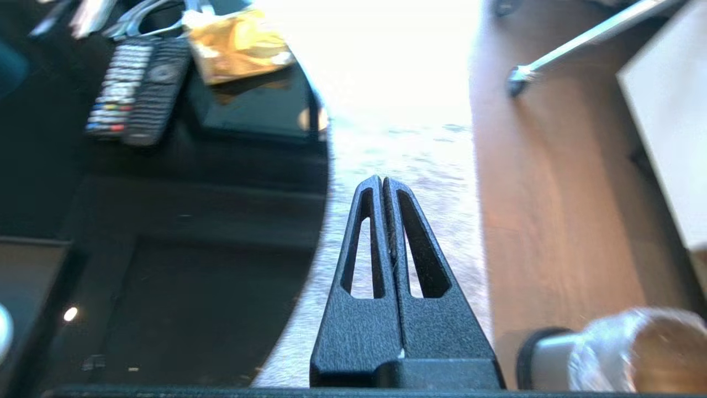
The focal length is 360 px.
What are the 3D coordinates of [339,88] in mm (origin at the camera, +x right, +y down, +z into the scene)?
(-52, -362, 1141)

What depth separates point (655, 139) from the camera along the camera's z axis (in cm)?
104.2

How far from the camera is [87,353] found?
1.184ft

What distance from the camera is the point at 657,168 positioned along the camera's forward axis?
1037mm

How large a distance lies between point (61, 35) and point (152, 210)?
37.5cm

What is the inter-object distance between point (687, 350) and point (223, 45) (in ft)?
2.95

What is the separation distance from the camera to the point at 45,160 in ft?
1.50

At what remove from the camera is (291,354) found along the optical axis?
30.22 inches

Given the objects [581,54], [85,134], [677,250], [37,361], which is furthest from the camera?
[581,54]

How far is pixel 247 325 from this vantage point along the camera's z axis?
0.39m

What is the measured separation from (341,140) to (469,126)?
0.41 meters

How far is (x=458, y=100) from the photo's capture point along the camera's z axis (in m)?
1.16

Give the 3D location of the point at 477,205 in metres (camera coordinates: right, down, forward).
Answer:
(0.343, 0.013, 0.997)

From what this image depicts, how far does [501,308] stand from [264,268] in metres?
0.69

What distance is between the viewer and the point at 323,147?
1.652 ft

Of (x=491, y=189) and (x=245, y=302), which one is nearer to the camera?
(x=245, y=302)

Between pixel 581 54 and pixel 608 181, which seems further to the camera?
pixel 581 54
